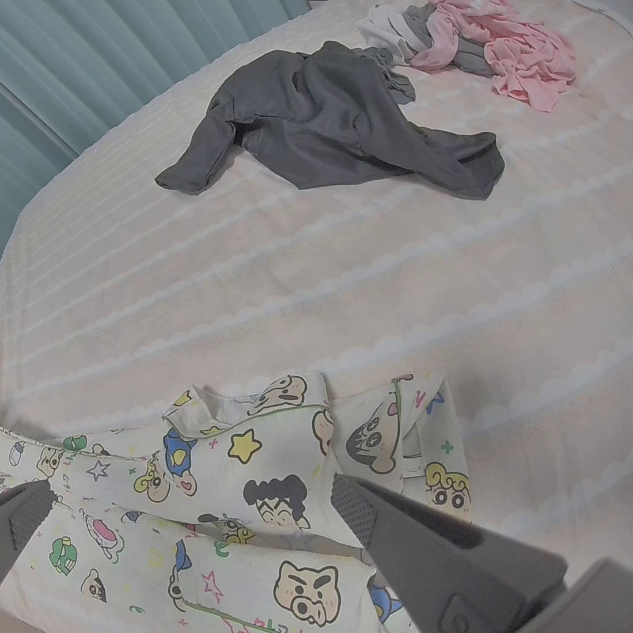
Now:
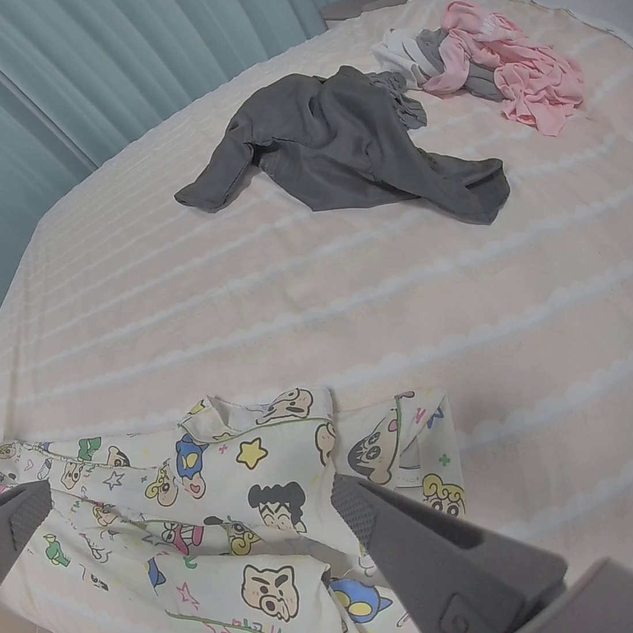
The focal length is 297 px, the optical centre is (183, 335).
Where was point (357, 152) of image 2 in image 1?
[344, 126]
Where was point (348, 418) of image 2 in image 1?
[345, 404]
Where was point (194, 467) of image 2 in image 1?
[182, 465]
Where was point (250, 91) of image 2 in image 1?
[232, 70]
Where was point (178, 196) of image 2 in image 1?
[159, 179]
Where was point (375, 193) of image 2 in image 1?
[363, 169]
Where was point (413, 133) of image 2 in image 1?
[402, 107]
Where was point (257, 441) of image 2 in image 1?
[250, 433]
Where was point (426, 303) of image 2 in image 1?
[422, 282]
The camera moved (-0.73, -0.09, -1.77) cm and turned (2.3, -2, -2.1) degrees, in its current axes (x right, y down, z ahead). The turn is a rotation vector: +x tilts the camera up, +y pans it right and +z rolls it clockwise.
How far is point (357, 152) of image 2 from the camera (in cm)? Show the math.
Match in image 1: (344, 126)
Lens distortion: too large to triangulate
Estimated depth ≈ 27.8 cm
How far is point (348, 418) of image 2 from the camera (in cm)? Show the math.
Match in image 1: (345, 404)
Lens distortion: too large to triangulate
Estimated depth ≈ 22.4 cm
